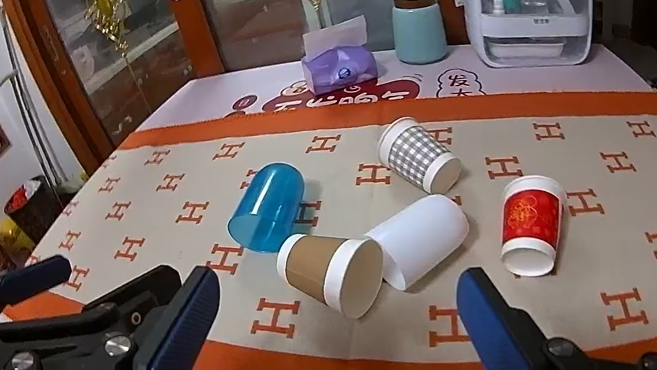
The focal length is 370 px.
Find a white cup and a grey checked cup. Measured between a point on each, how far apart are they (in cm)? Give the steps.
White cup: pixel (423, 239), depth ≈ 32.3 cm
Grey checked cup: pixel (418, 154), depth ≈ 41.4 cm
Gap across the image ≈ 8.2 cm
Depth gap = 41.4 − 32.3 = 9.1 cm
Distance = √(gap across the image² + depth gap²) = √(8.2² + 9.1²) = 12.2 cm
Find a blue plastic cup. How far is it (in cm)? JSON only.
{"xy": [265, 208], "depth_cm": 39.3}
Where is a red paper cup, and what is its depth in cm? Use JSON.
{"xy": [529, 232], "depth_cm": 29.2}
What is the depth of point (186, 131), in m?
0.72
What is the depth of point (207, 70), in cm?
98.3
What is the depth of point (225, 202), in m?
0.51
